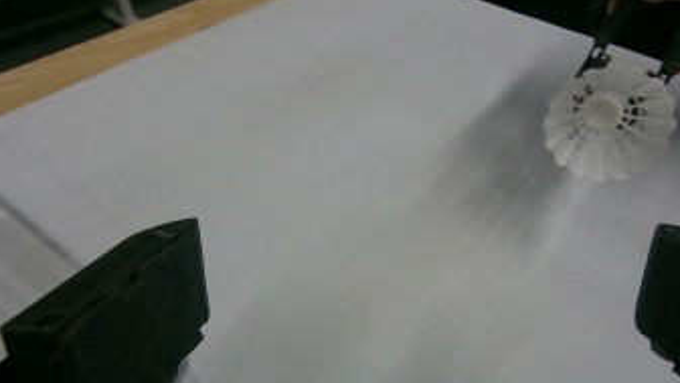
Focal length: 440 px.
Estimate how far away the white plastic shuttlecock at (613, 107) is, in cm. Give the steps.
Real size: about 7.0 cm
Endpoints: (596, 178), (624, 66)
Apparent size = sqrt((624 - 596)^2 + (178 - 66)^2) = 115 px
Distance = focal length * real size / apparent size = 440 * 7.0 / 115 = 26.8 cm
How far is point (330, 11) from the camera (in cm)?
50.1
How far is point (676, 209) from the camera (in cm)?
33.3
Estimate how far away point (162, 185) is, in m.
0.304
